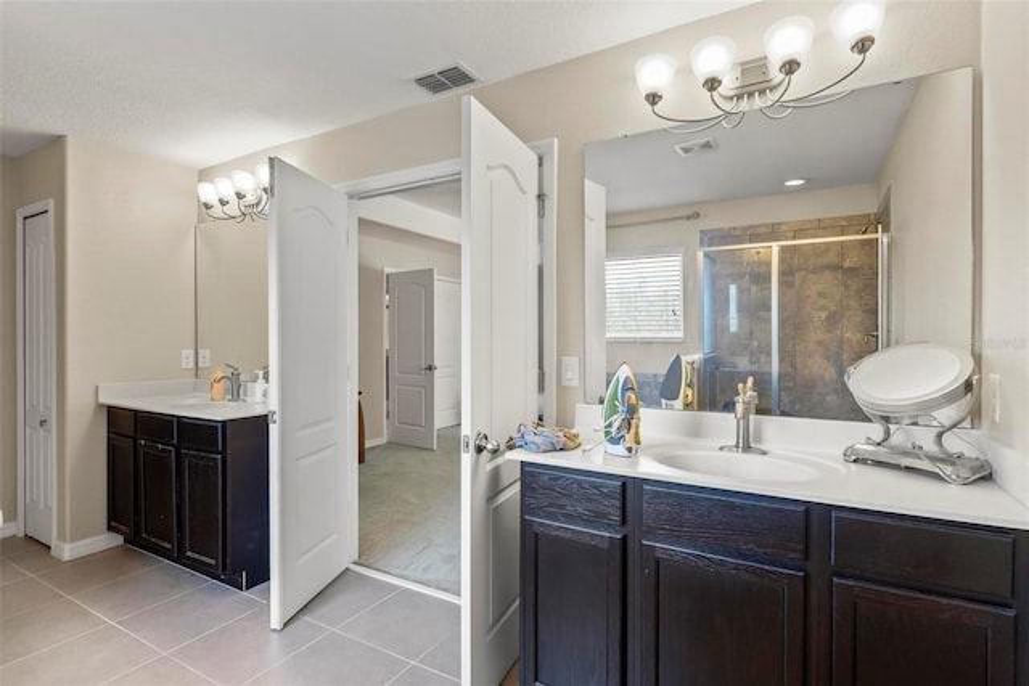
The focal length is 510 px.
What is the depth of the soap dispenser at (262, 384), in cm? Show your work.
Opposite edges: (263, 365), (261, 402)
Actual size ≈ 22.7 cm
Size in the image = √((263 − 261)² + (402 − 365)²) = 37 px
Depth = focal length × actual size / size in the image = 510 × 22.7 / 37 = 312.9 cm
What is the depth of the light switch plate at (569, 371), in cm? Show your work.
Opposite edges: (570, 356), (569, 387)
Actual size ≈ 13.8 cm
Size in the image = √((570 − 569)² + (387 − 356)²) = 31 px
Depth = focal length × actual size / size in the image = 510 × 13.8 / 31 = 227.0 cm
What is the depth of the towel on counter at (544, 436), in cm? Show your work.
Opposite edges: (514, 434), (580, 446)
Actual size ≈ 23.3 cm
Size in the image = √((580 − 514)² + (446 − 434)²) = 67 px
Depth = focal length × actual size / size in the image = 510 × 23.3 / 67 = 177.4 cm
